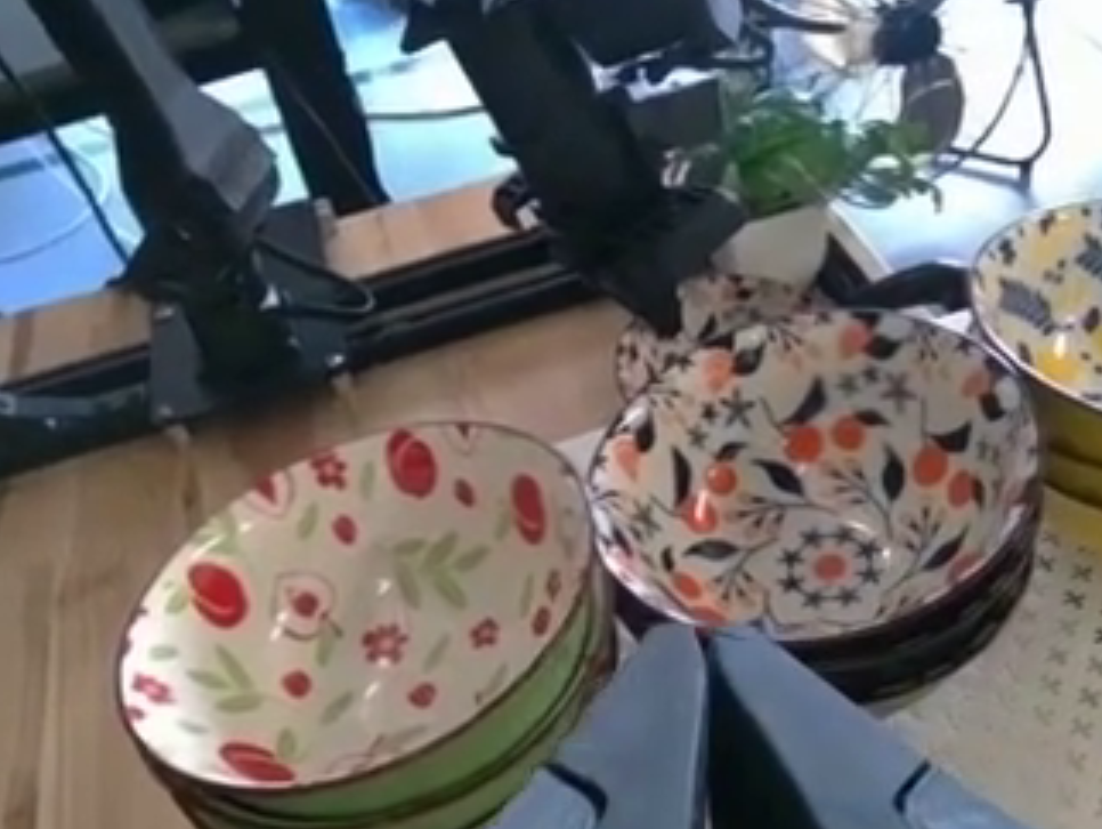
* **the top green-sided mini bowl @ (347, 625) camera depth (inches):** 12.4
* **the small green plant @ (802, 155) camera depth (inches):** 24.8
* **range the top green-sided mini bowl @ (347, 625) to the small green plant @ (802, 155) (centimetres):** 42.8
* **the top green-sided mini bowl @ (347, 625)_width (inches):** 4.6
